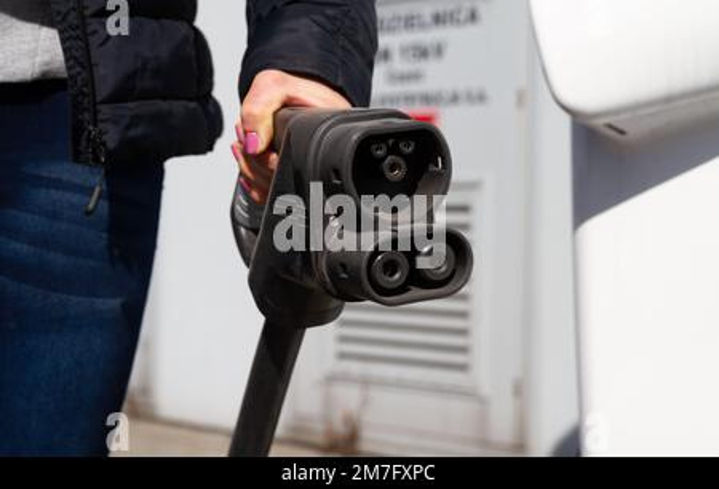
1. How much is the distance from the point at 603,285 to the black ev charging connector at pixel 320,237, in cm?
The distance is about 19.1 centimetres.
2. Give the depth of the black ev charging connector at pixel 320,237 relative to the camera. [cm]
Approximately 110.5 centimetres.
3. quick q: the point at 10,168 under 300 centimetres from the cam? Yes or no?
Yes.
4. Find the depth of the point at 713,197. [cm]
Approximately 106.7 centimetres.
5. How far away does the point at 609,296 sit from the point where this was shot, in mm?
About 1108 millimetres.
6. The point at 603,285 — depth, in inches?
The camera is 43.7 inches from the point at 603,285.
